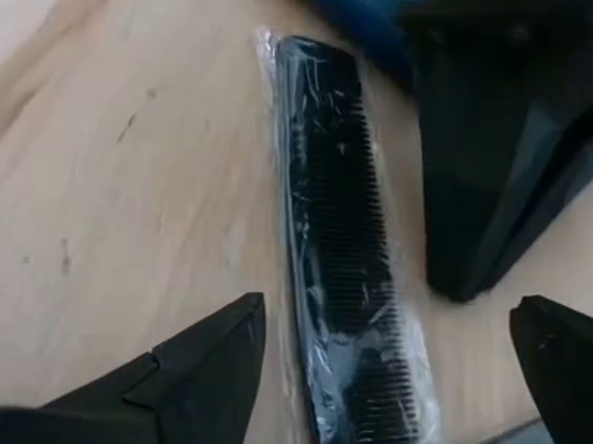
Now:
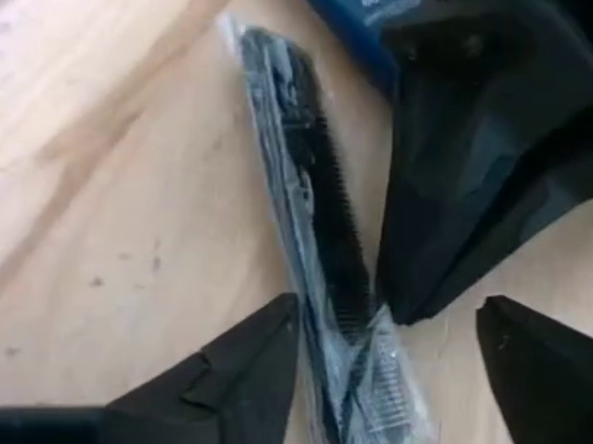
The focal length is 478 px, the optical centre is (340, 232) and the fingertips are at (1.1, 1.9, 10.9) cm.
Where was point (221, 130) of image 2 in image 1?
[134, 107]
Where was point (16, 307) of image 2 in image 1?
out of view
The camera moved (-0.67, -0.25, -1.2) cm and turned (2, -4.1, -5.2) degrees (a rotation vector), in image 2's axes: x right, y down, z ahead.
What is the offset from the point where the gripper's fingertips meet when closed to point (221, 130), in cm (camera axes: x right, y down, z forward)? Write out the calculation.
Same point in image 1: (134, 107)
Lens distortion: small
With the camera's turn undone = (134, 107) rotated by (-2, 4.1, 5.2) degrees = (186, 112)
Shift in x = 186 - 221 = -35 px
Pixels from centre = 186 - 340 = -154 px
Depth = (focal length * move right - pixels from centre * move ahead) / shift = (478 * (-0.67) - (-154) * (-1.2)) / (-35) = (-320.26 - 184.8) / (-35) = -505.06 / (-35) = 14.4 cm
Right of the camera = (x - centre x) * depth / focal length = (221 - 340) * 14.4 / 478 = -3.6 cm
Down from the camera = (y - centre y) * depth / focal length = (130 - 232) * 14.4 / 478 = -3.1 cm
From the fingertips = (right, down, depth) - fingertips = (-3.6, -3.1, 14.4) - (1.1, 1.9, 10.9) = (-4.7, -5.0, 3.5) cm
Between the fingers? no
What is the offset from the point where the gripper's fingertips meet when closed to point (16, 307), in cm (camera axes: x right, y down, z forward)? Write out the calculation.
Same point in image 1: out of view, so can't triangulate
Depth ~ 10.3 cm
Right of the camera = (x - centre x) * depth / focal length = (16 - 340) * 10.3 / 478 = -7.0 cm
Down from the camera = (y - centre y) * depth / focal length = (307 - 232) * 10.3 / 478 = 1.6 cm
From the fingertips = (right, down, depth) - fingertips = (-7.0, 1.6, 10.3) - (1.1, 1.9, 10.9) = (-8.1, -0.3, -0.6) cm
Between the fingers? no
